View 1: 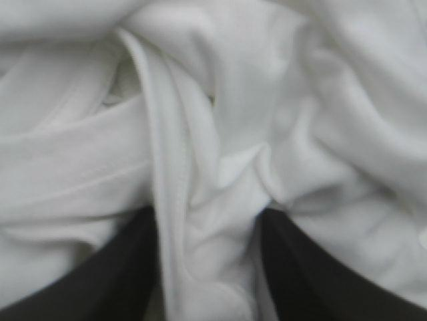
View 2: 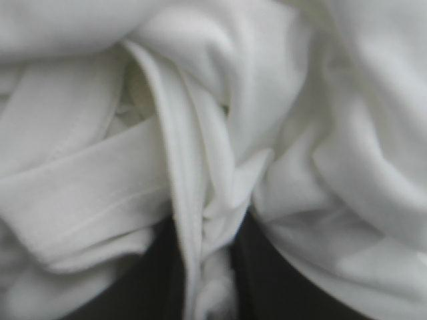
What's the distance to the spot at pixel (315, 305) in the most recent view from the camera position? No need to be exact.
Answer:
Roughly 62 mm.
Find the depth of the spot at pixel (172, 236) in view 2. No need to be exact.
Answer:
Roughly 92 mm.
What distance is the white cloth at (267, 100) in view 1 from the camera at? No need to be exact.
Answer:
Roughly 113 mm.
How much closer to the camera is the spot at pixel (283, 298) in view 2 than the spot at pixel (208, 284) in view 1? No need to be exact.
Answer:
41 mm.
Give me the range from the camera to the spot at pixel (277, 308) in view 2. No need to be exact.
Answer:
Roughly 62 mm.
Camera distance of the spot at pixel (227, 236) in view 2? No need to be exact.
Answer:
Roughly 96 mm.
